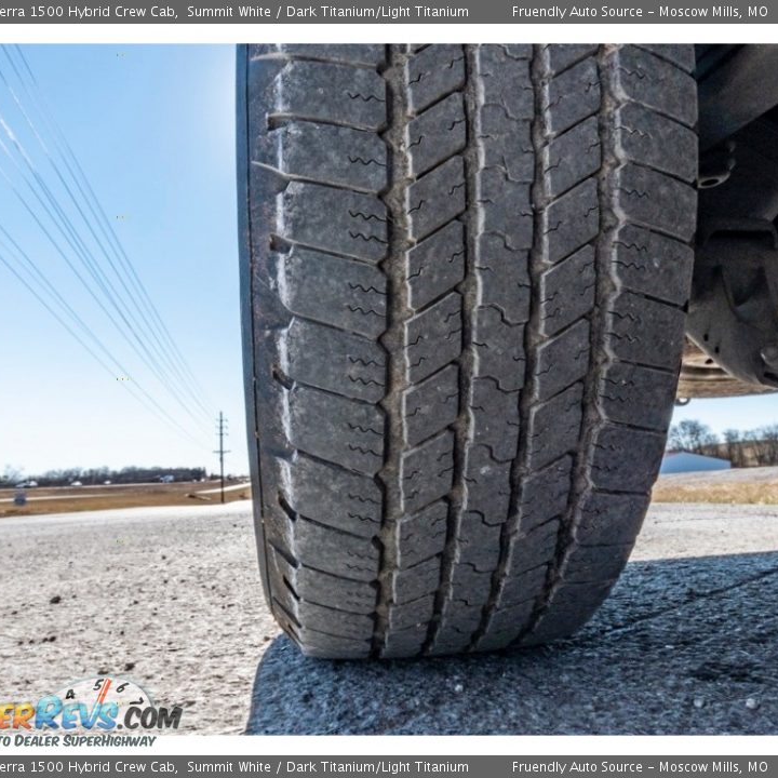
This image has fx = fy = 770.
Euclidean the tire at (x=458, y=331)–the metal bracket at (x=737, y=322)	31cm
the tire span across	25cm
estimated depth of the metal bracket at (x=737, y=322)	62cm
